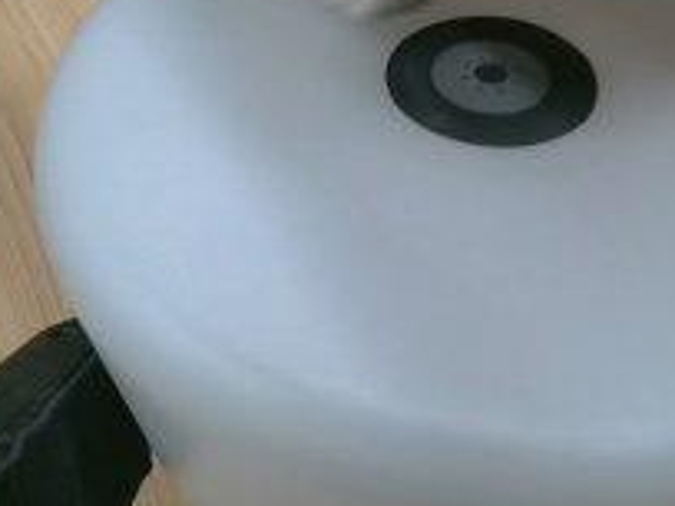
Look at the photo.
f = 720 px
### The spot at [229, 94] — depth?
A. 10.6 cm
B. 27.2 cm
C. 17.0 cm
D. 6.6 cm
D. 6.6 cm

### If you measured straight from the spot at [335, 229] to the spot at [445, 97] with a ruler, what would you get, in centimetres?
1.8 cm.

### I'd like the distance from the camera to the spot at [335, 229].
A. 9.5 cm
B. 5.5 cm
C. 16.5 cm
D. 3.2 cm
B. 5.5 cm

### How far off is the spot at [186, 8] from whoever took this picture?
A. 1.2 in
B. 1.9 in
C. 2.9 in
C. 2.9 in

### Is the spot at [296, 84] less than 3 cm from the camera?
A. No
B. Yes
A. No

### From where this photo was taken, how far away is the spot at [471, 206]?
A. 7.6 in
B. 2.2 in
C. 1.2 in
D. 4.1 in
B. 2.2 in

